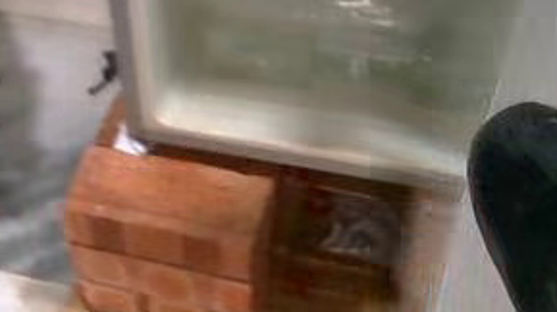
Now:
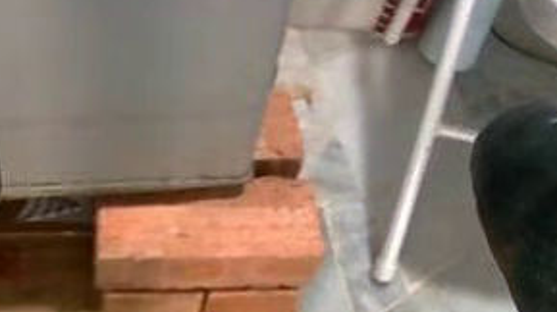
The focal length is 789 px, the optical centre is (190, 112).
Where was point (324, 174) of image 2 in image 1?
out of view
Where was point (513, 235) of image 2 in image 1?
on the gripper
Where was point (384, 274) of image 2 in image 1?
out of view
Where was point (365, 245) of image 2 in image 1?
out of view
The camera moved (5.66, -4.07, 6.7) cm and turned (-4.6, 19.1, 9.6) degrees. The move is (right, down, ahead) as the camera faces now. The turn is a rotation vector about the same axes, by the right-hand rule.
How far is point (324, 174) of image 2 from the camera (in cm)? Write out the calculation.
In image 1: out of view, so can't triangulate
Depth by eye ≈ 102.1 cm
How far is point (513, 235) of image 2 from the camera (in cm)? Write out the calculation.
In image 1: it moves with the camera, so can't triangulate
Depth by eye ≈ 9.2 cm
